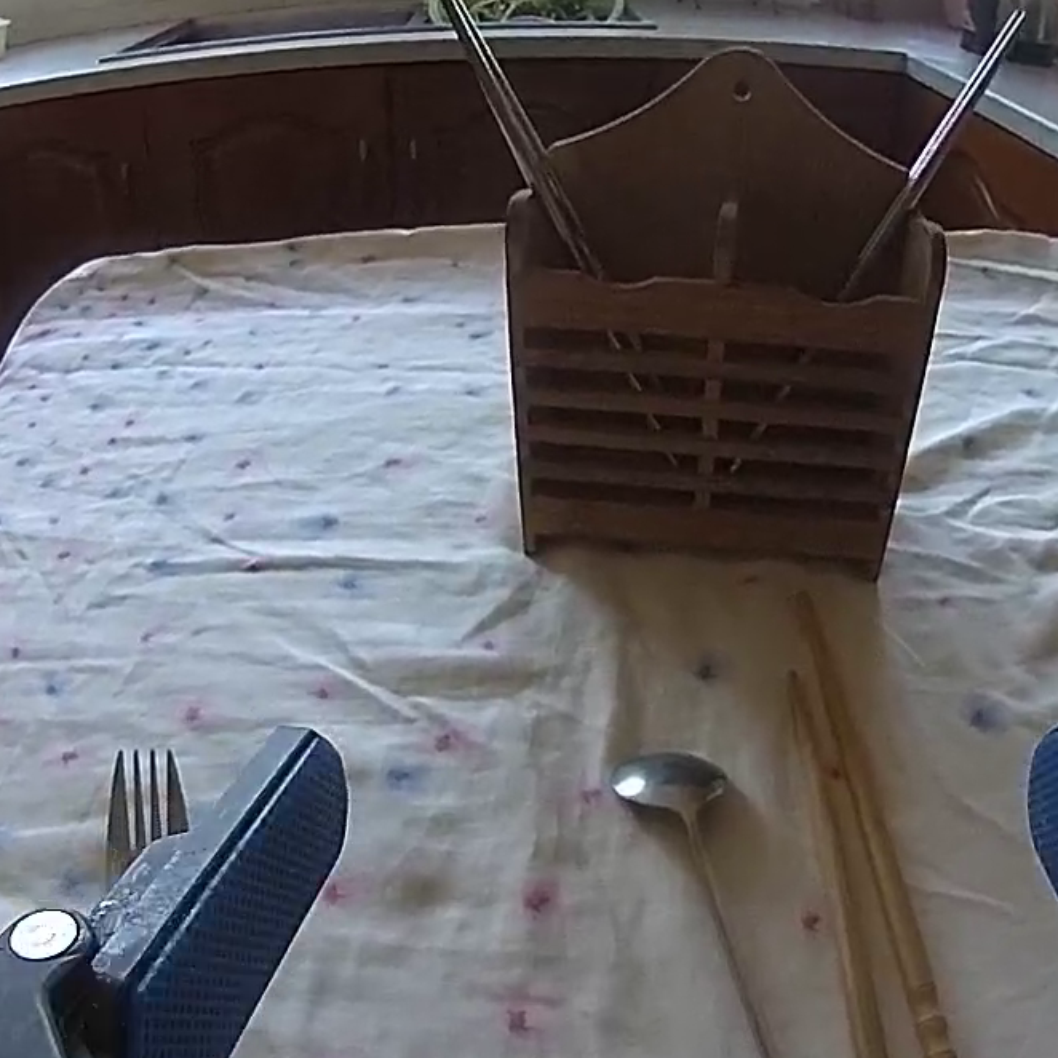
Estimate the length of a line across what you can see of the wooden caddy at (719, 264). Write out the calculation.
Real size ~ 19.1 cm
Edges: (706, 59), (738, 559)
Apparent size = sqrt((738 - 706)**2 + (559 - 59)**2) = 501 px
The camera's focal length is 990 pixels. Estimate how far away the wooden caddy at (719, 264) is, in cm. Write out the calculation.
Distance from the camera = focal length * real size / apparent size = 990 * 19.1 / 501 = 37.7 cm
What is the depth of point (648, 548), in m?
0.389
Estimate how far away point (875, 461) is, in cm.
35.6
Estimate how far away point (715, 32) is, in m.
1.293
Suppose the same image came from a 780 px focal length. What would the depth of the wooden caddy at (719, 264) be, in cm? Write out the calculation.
Distance from the camera = focal length * real size / apparent size = 780 * 19.1 / 501 = 29.7 cm
